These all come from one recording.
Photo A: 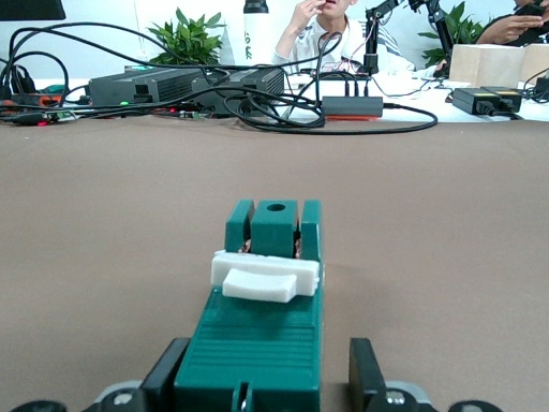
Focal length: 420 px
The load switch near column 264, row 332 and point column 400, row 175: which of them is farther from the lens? point column 400, row 175
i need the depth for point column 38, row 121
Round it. around 64cm
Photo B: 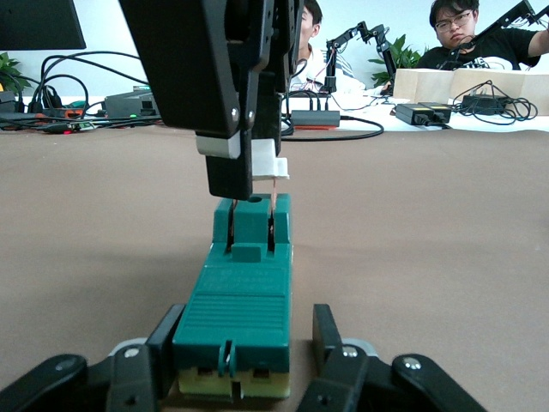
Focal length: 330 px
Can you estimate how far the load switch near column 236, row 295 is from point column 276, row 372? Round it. around 4cm
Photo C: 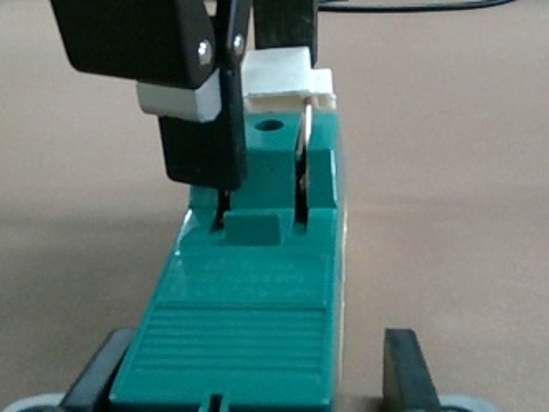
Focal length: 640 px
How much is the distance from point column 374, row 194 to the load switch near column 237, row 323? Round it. around 12cm
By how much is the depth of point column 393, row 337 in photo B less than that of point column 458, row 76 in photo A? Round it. 86cm
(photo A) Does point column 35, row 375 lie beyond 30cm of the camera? no
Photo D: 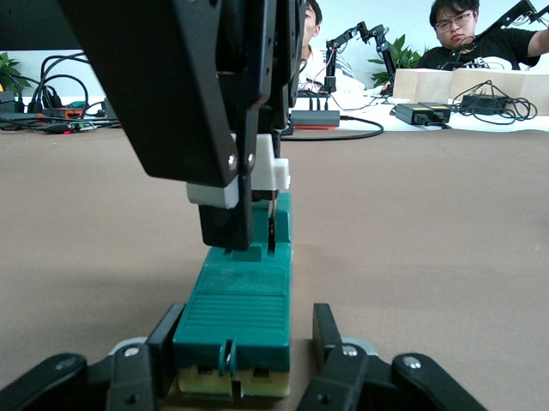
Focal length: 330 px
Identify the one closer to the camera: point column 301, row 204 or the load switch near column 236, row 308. the load switch near column 236, row 308
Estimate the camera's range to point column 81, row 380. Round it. around 10cm
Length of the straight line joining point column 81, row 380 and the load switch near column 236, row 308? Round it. around 6cm
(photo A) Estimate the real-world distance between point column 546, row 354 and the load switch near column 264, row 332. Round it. around 12cm
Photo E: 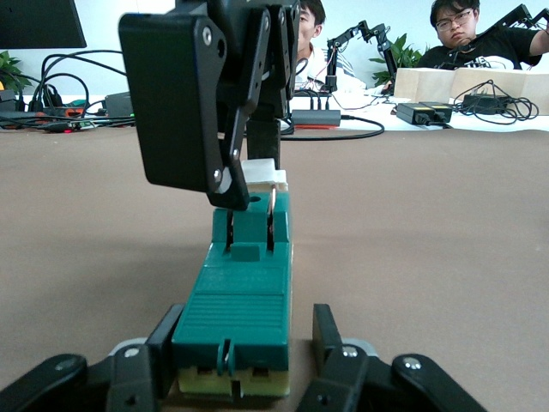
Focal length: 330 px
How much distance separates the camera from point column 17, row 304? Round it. around 18cm
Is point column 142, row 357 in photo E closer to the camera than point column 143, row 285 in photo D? yes
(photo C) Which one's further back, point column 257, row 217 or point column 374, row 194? point column 374, row 194
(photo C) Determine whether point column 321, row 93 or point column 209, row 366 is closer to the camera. point column 209, row 366
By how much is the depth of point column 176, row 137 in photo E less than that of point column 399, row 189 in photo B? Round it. 20cm
